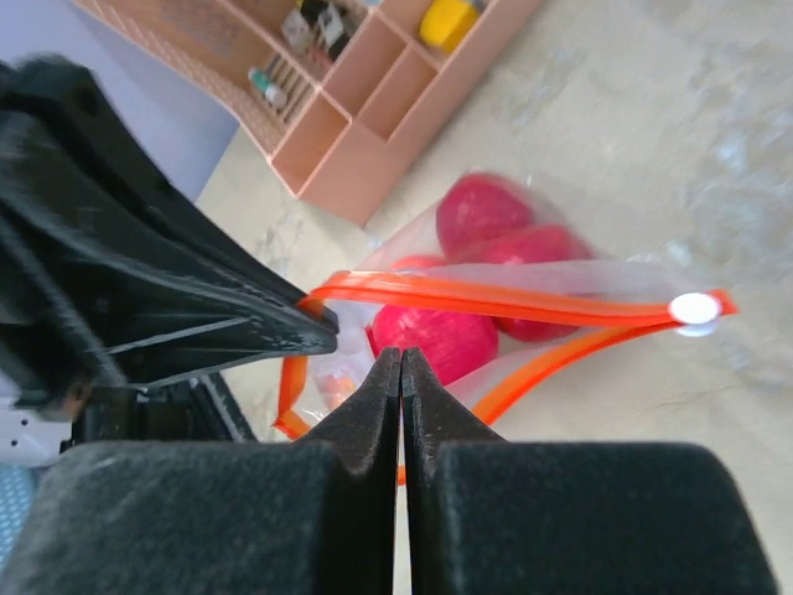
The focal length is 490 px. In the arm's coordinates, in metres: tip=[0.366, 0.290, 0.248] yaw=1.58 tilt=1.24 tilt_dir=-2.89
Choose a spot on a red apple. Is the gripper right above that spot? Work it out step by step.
Red apple: at (486, 207)
Going straight down, the gripper lands at: (602, 399)
Offset right in the picture ≈ -0.044 m
Offset up in the picture ≈ 0.127 m
Picture right, in the arm's axes = (cos(yaw), sin(yaw)) = (cos(1.58), sin(1.58)) = (-0.009, 1.000)
Picture up, in the arm's axes = (-sin(yaw), cos(yaw)) = (-1.000, -0.009)
Move = offset right × picture right + offset up × picture up = -0.044 × (-0.009, 1.000) + 0.127 × (-1.000, -0.009) = (-0.127, -0.045) m
Target = tip + move = (0.366, 0.290) + (-0.127, -0.045) = (0.239, 0.245) m
Length of the move = √((-0.127)² + (-0.045)²) = 0.135 m
Lined up (within 0.02 m)? 0.135 ≥ 0.02, so no
